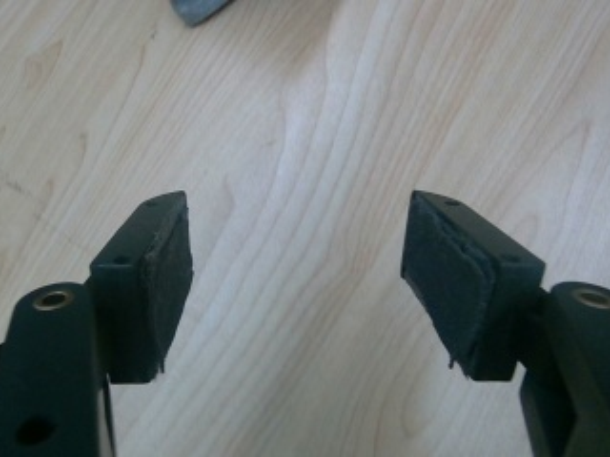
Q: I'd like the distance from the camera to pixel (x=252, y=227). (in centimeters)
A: 20.0 centimeters
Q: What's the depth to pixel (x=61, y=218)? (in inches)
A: 8.6 inches
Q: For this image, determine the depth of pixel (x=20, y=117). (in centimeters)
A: 24.5 centimeters
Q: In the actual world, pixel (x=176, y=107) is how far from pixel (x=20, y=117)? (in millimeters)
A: 109 millimeters
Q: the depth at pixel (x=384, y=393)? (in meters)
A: 0.172 meters
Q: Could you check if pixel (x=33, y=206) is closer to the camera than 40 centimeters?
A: Yes
